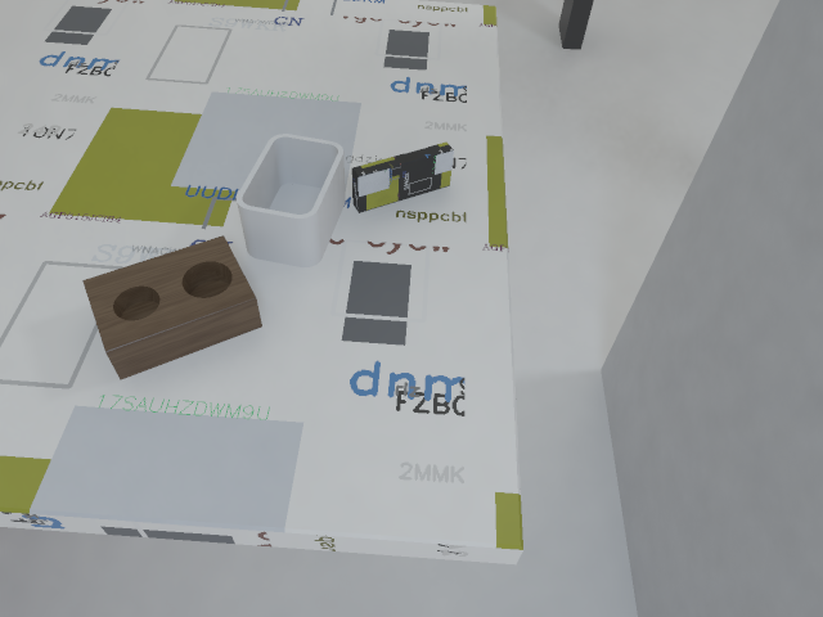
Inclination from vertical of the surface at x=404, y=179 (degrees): 0
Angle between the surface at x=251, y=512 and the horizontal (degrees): 0
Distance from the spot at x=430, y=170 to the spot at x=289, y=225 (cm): 14.1
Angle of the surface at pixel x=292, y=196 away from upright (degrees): 90
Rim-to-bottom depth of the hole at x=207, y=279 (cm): 2.1
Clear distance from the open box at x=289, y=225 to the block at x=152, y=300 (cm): 1.7
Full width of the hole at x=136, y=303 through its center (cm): 3.0
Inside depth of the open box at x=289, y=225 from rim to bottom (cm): 4.8
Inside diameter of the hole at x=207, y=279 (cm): 3.4
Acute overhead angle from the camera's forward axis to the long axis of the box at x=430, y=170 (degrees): 60
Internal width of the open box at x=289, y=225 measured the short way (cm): 5.4
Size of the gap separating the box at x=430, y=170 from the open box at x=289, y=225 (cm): 0.7
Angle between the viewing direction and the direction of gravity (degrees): 39
